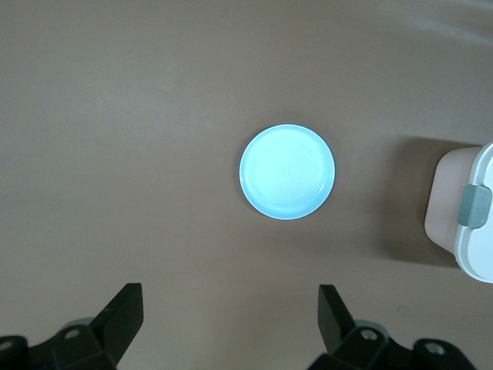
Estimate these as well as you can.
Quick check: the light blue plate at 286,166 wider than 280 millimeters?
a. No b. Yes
a
